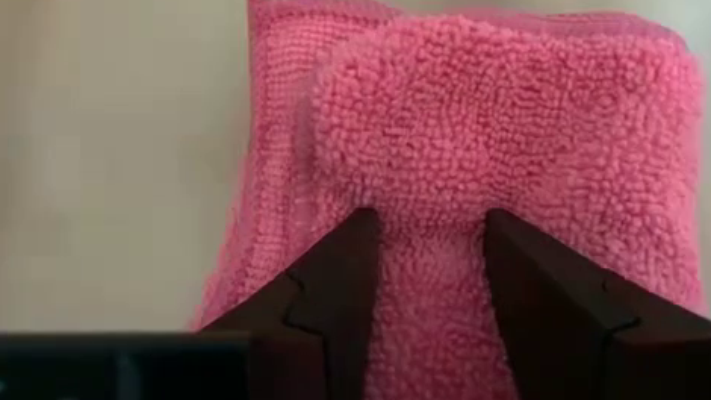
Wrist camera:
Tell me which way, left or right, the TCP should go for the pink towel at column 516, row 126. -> Right.
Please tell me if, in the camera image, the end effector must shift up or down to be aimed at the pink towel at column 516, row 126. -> Up.
